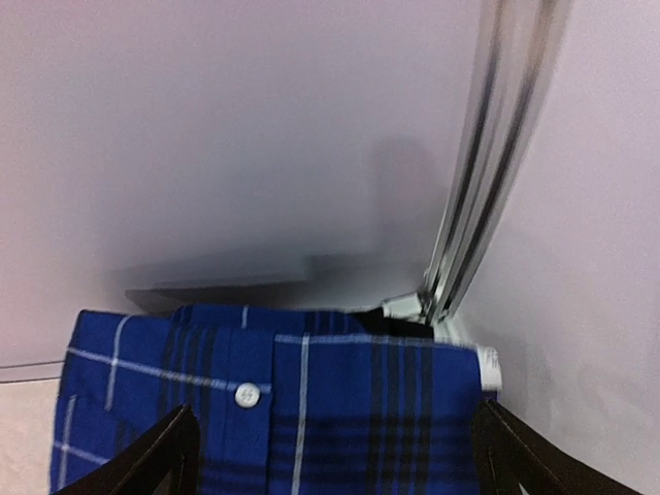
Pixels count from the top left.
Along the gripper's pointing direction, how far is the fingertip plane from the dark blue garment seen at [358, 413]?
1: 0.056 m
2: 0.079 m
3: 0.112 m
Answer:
1: 0.056 m
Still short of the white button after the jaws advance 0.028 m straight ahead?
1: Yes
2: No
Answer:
1: Yes
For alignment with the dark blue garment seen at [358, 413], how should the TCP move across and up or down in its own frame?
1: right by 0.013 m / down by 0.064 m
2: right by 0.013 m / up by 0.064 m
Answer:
1: right by 0.013 m / down by 0.064 m
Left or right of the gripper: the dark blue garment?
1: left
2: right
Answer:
2: right
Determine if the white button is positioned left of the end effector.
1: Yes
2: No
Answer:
1: Yes
